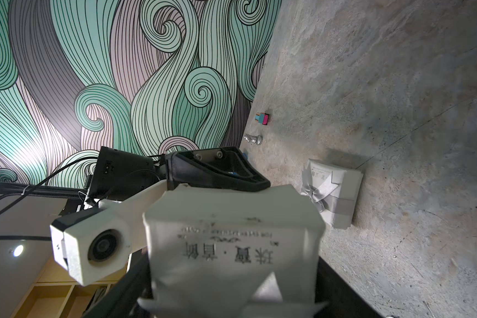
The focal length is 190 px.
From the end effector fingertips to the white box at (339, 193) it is twenty centimetres.
